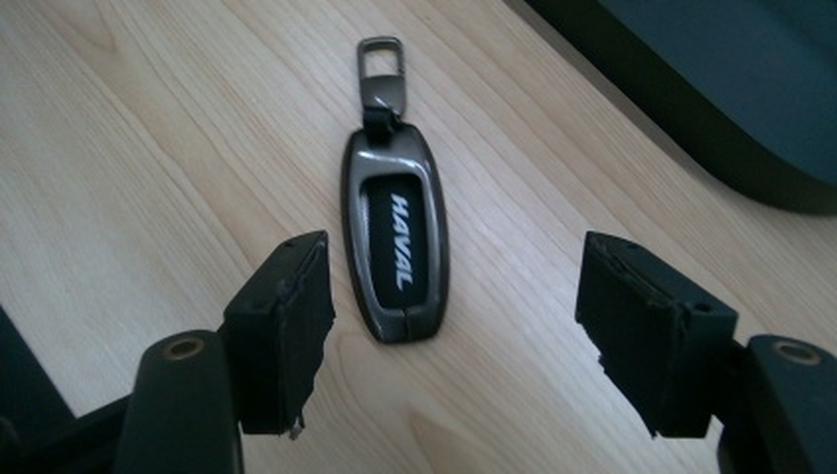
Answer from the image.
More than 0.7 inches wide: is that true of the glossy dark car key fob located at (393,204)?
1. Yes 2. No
1.
